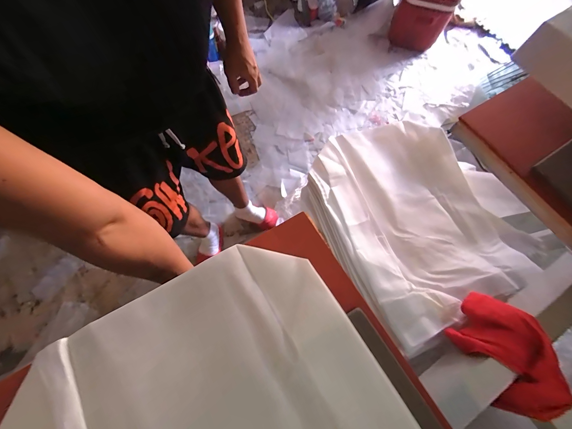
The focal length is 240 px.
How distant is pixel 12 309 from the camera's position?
1.10 meters

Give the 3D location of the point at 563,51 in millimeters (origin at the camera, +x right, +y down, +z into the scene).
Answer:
(280, -165, 246)

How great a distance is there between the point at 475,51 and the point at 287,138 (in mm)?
1633

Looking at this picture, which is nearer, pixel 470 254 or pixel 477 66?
pixel 470 254

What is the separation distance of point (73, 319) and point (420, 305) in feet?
4.41

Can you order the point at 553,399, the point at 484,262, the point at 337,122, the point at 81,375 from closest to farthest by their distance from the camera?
the point at 81,375 < the point at 553,399 < the point at 484,262 < the point at 337,122

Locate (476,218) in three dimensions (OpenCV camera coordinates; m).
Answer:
(0.439, 0.008, 0.562)

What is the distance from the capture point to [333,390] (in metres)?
0.23

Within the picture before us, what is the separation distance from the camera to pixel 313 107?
1536 millimetres

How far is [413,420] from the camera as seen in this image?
226mm

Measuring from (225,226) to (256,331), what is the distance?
1037 mm

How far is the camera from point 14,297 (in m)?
1.12

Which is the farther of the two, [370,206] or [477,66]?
[477,66]

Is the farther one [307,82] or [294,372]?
[307,82]

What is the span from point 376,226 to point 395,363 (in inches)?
12.91

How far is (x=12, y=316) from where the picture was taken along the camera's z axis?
3.567 feet

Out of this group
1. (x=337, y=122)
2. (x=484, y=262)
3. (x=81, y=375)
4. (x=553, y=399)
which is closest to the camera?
(x=81, y=375)

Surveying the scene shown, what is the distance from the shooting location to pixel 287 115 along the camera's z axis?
152.9 centimetres

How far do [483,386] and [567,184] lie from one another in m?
0.29

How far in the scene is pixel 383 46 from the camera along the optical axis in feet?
5.82

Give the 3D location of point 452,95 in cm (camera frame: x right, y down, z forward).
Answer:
(110.6, -79.2, 162.0)

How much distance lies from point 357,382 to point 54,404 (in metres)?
0.28

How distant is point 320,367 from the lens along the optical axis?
238 mm
